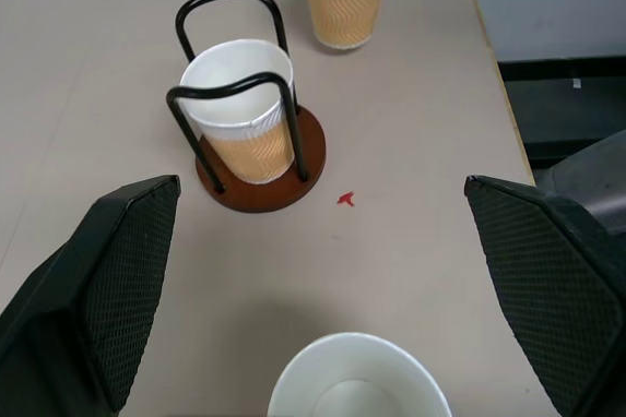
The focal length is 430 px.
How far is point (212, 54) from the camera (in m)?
0.28
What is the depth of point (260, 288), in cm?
29.1
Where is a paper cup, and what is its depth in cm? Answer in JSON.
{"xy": [350, 373], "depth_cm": 23.8}
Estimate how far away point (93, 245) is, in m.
0.07
